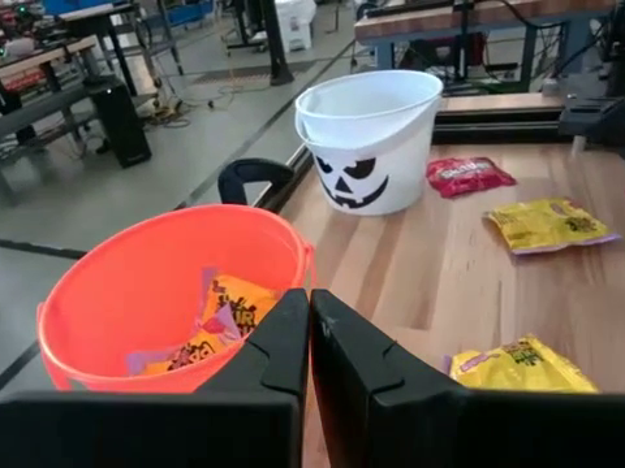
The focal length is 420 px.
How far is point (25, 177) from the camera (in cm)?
339.1
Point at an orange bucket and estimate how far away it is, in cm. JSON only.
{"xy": [120, 310], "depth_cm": 27.8}
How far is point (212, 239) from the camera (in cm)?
29.6
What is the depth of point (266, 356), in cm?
6.9
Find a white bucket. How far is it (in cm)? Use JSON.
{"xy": [371, 173], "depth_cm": 41.4}
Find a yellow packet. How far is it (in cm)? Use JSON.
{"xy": [522, 365], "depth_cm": 25.0}
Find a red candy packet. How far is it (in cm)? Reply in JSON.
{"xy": [458, 176], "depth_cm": 46.5}
